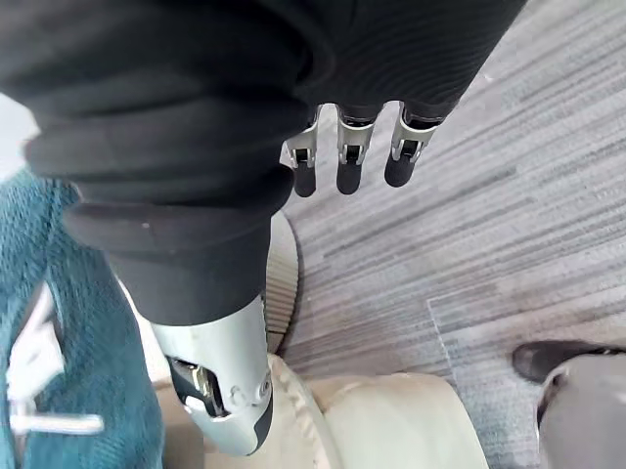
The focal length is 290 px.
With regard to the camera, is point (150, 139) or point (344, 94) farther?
point (344, 94)

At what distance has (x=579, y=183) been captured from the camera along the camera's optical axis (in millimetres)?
519

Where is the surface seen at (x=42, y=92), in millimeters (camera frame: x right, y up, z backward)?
(-40, 23, -44)

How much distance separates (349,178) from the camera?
185 millimetres

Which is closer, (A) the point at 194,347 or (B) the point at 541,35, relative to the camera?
(A) the point at 194,347

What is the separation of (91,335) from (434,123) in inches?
6.81

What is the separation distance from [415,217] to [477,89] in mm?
318

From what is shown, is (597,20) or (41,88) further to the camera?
(597,20)

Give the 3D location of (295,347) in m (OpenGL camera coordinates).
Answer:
(-0.024, -0.266, -0.776)

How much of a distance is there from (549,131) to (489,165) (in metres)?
0.115

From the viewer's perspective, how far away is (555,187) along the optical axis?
537 mm

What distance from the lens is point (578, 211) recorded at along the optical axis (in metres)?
0.512

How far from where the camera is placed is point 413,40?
0.199 ft

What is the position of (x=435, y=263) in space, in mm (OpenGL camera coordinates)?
(272, -36, -617)

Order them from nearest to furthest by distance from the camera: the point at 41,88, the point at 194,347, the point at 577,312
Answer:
the point at 41,88 → the point at 194,347 → the point at 577,312

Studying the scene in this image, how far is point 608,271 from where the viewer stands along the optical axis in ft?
1.558

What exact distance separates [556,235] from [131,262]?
0.662 m

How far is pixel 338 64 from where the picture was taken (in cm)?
6.4

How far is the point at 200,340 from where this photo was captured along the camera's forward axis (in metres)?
0.075

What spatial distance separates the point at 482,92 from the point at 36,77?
2.666 ft

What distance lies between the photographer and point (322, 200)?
831mm

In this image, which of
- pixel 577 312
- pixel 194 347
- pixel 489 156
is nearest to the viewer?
pixel 194 347

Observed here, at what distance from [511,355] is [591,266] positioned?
198 mm
